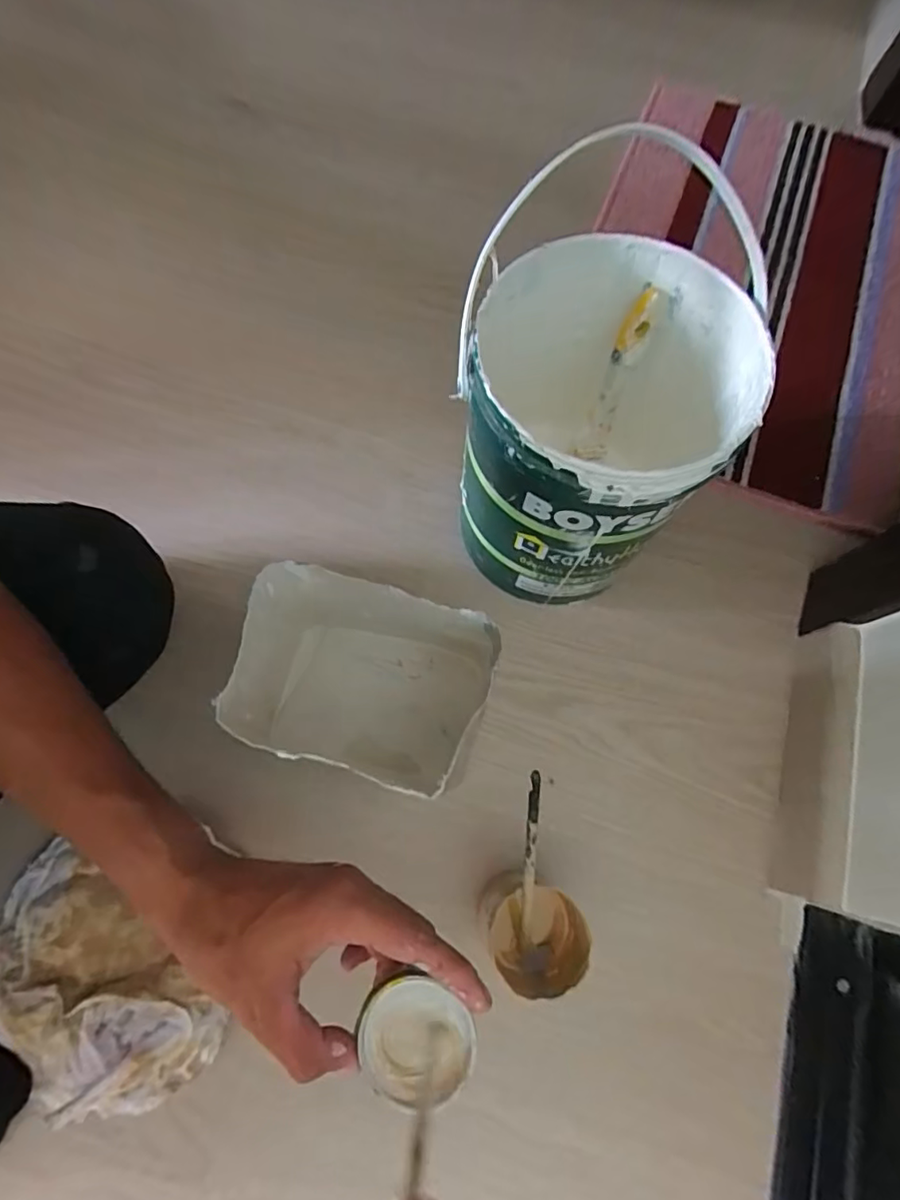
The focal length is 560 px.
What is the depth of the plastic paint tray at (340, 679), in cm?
39.6
